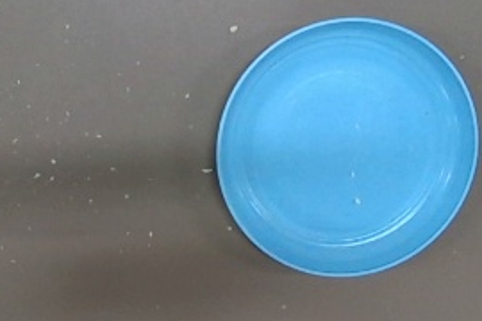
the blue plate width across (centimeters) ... 19.7
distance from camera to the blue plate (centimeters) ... 53.4
